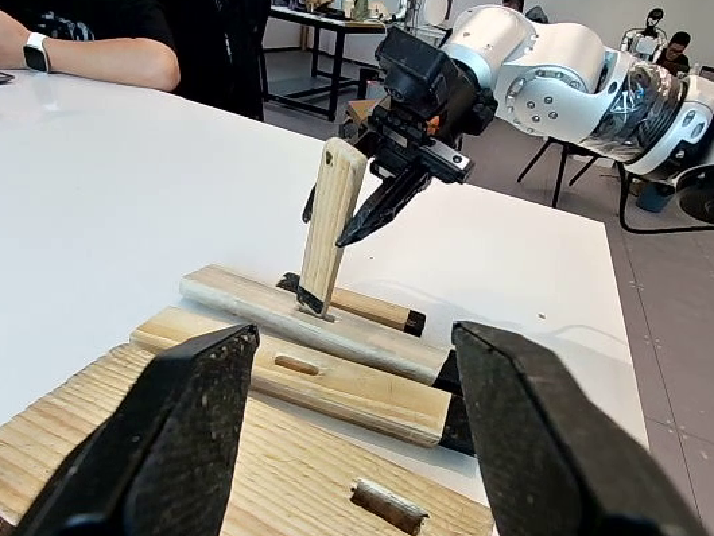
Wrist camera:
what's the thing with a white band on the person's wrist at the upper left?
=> a smartwatch
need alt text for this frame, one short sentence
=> A robot arm holds a wooden piece upright over slotted wooden parts on a white table.
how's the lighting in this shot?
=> The scene is brightly and fairly evenly lit, with the white tabletop looking very bright.
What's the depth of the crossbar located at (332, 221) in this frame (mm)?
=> 269mm
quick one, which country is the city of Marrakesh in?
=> Morocco
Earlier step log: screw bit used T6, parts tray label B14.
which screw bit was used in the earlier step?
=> T6
